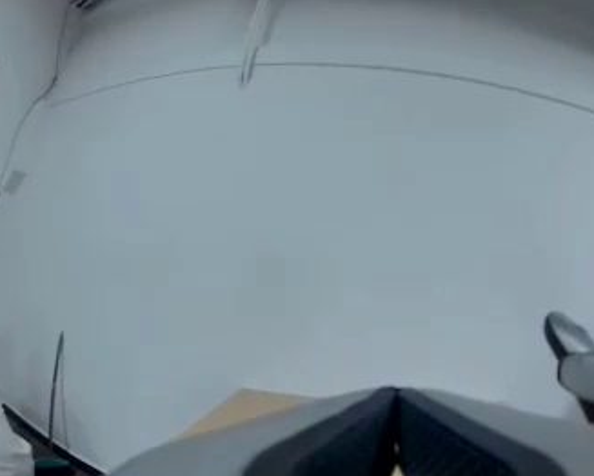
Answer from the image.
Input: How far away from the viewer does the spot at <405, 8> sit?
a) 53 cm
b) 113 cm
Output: b)
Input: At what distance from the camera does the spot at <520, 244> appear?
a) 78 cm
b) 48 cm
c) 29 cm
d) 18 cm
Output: a)
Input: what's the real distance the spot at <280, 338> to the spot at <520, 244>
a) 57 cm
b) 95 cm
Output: b)
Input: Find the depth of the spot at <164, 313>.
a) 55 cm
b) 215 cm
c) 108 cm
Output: c)
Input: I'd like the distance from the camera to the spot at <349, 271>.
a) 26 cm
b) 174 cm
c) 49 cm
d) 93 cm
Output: d)
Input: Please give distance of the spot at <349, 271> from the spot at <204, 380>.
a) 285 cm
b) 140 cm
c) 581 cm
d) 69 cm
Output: d)
